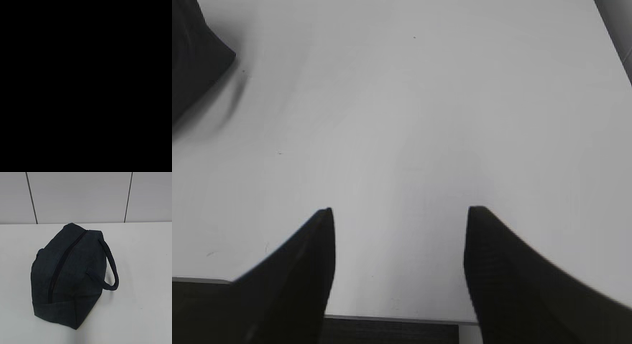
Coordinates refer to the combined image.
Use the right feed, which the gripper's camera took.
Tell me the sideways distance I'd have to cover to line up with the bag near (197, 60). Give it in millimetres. 227 millimetres to the left.
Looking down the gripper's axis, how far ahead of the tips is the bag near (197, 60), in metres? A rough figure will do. 0.33 metres from the fingertips.
